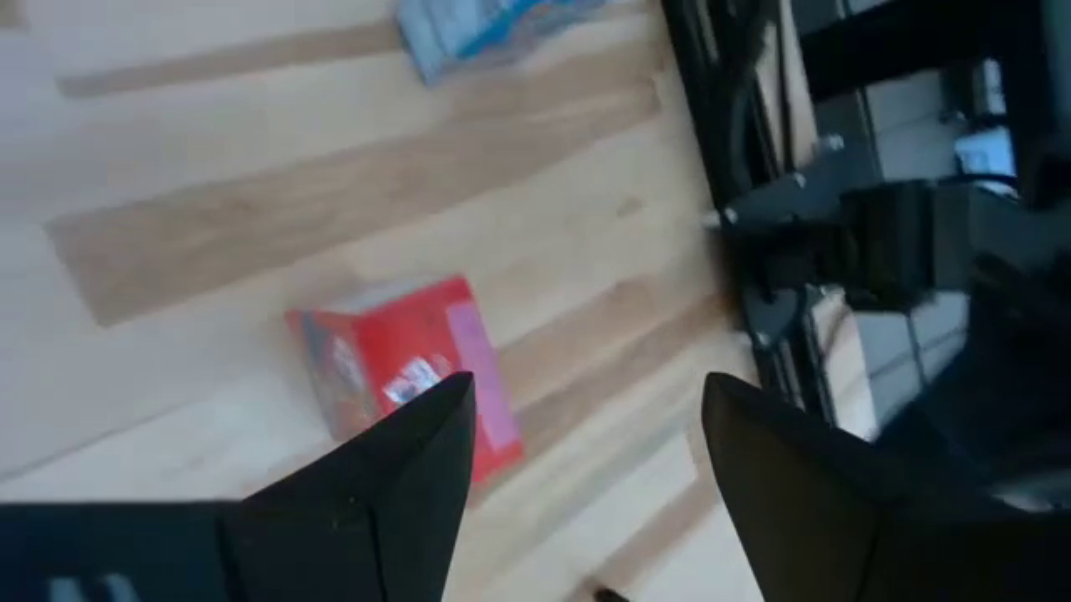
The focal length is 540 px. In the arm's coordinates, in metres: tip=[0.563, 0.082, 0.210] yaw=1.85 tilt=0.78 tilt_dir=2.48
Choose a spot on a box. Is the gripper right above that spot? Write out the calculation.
Box: pixel (392, 336)
Going straight down, the gripper lands at: (405, 377)
Gap right in the image ≈ -0.005 m
Gap up in the image ≈ 0.014 m
Image right, in the arm's axes = (cos(yaw), sin(yaw)) = (cos(1.85), sin(1.85)) = (-0.276, 0.961)
Image up, in the arm's axes = (-sin(yaw), cos(yaw)) = (-0.961, -0.276)
Move = gap right × image right + gap up × image up = -0.005 × (-0.276, 0.961) + 0.014 × (-0.961, -0.276) = (-0.012, -0.009) m
Target = tip + move = (0.563, 0.082) + (-0.012, -0.009) = (0.551, 0.073) m
Length of the move = √((-0.012)² + (-0.009)²) = 0.015 m
Lined up (within 0.02 m)? 0.015 < 0.02, so yes
